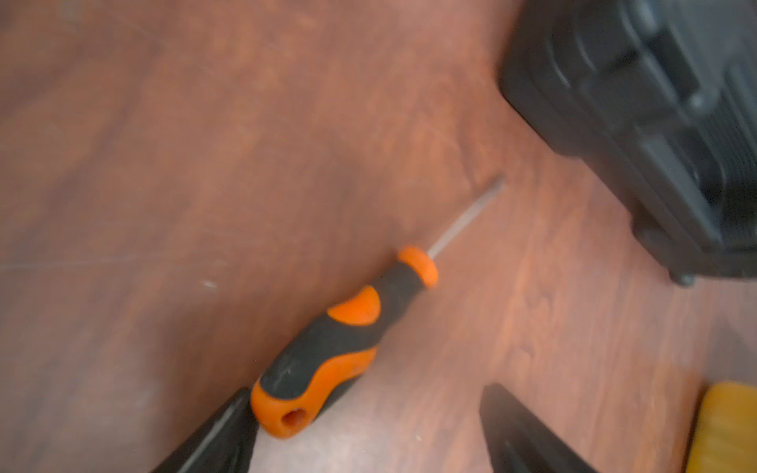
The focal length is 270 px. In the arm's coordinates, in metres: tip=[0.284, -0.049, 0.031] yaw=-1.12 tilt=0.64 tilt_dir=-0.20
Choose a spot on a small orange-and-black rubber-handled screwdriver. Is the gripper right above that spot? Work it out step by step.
Small orange-and-black rubber-handled screwdriver: pixel (340, 340)
Where the gripper would land: (353, 371)
Offset right in the picture ≈ -0.013 m
Offset up in the picture ≈ 0.021 m
Picture right, in the arm's axes = (cos(yaw), sin(yaw)) = (cos(-1.12), sin(-1.12)) = (0.436, -0.900)
Picture up, in the arm's axes = (-sin(yaw), cos(yaw)) = (0.900, 0.436)
Move = offset right × picture right + offset up × picture up = -0.013 × (0.436, -0.900) + 0.021 × (0.900, 0.436) = (0.013, 0.021) m
Goal = tip + move = (0.284, -0.049) + (0.013, 0.021) = (0.297, -0.028) m
Distance to move = √(0.013² + 0.021²) = 0.025 m
Lined up (within 0.02 m)? 0.025 ≥ 0.02, so no
